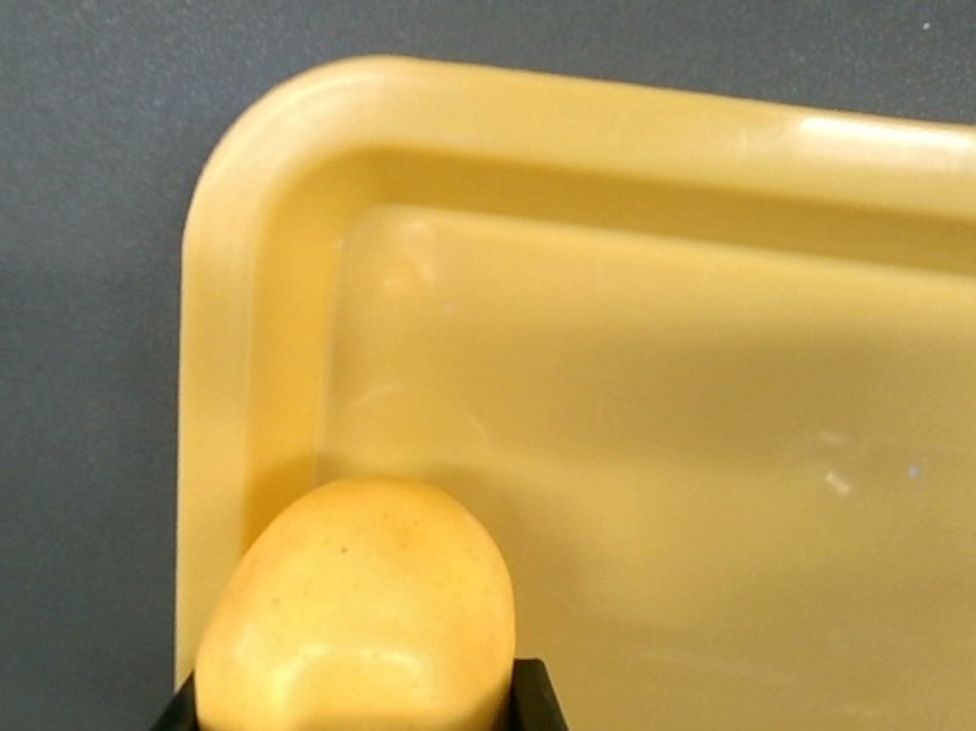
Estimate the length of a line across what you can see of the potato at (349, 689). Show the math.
Real span ≈ 5.4 cm
Edges: (195, 689), (508, 689)
Span in pixels = 508 − 195 = 313 px
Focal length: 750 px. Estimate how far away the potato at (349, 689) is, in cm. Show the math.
Distance = focal length × real span / span in pixels = 750 × 5.4 / 313 = 12.9 cm
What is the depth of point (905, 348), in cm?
16.0
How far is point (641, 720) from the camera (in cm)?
19.2
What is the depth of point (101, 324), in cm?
17.1
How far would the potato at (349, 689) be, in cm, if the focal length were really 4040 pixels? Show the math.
Distance = focal length × real span / span in pixels = 4040 × 5.4 / 313 = 69.7 cm
